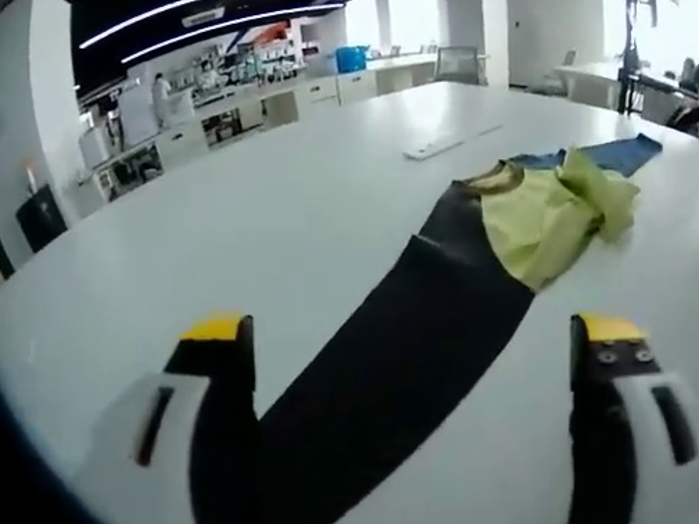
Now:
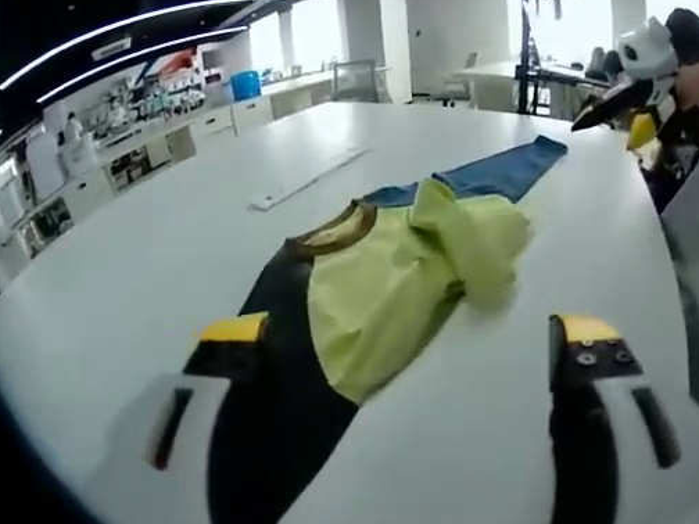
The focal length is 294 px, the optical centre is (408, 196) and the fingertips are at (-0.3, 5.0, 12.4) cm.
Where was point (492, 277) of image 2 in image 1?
[620, 220]
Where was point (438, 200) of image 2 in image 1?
[584, 162]
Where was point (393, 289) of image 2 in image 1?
[553, 218]
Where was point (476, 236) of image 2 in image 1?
[611, 189]
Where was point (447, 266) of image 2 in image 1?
[590, 208]
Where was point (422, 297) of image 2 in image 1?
[576, 225]
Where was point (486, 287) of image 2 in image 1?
[615, 227]
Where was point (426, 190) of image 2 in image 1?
[574, 154]
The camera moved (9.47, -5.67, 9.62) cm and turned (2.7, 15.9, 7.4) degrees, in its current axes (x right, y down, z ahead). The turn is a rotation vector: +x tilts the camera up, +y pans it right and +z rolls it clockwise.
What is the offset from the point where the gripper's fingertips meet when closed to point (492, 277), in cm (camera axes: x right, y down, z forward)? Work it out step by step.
Match in image 1: (620, 220)
Lens distortion: too large to triangulate
Depth by eye ~ 24.4 cm
Right of the camera ~ 7.3 cm
Down from the camera ~ 7.1 cm
Offset = (right, down, depth) - fingertips = (7.3, 7.1, 24.4) - (-0.3, 5.0, 12.4) = (7.6, 2.1, 12.0) cm
Between the fingers? no
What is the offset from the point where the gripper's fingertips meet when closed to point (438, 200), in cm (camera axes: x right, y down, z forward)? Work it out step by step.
Match in image 1: (584, 162)
Lens distortion: too large to triangulate
Depth by eye ~ 28.8 cm
Right of the camera = (x - centre x) * depth / focal length = (438 - 408) * 28.8 / 294 = 2.9 cm
Down from the camera = (y - centre y) * depth / focal length = (200 - 196) * 28.8 / 294 = 0.4 cm
Offset = (right, down, depth) - fingertips = (2.9, 0.4, 28.8) - (-0.3, 5.0, 12.4) = (3.2, -4.6, 16.4) cm
Between the fingers? no
